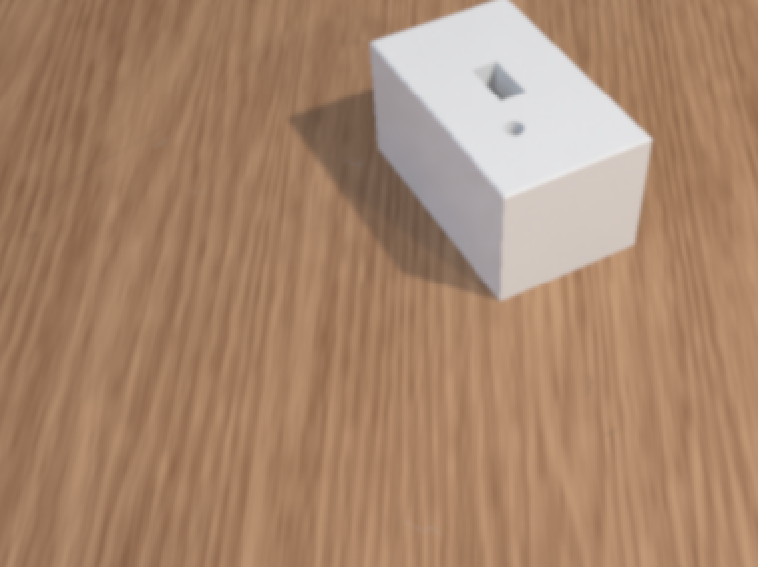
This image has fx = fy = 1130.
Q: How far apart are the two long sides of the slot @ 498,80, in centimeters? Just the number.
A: 0.8
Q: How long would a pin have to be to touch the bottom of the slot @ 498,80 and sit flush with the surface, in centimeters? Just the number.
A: 0.9
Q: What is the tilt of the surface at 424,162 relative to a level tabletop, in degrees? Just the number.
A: 90
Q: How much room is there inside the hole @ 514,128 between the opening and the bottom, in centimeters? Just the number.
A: 0.4
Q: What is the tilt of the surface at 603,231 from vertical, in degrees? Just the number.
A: 0
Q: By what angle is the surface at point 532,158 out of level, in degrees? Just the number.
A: 0
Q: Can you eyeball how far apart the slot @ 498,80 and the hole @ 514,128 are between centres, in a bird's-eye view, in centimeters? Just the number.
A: 1.9
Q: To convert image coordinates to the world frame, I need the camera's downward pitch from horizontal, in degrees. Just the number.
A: 47
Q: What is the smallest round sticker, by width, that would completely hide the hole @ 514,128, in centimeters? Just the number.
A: 0.6
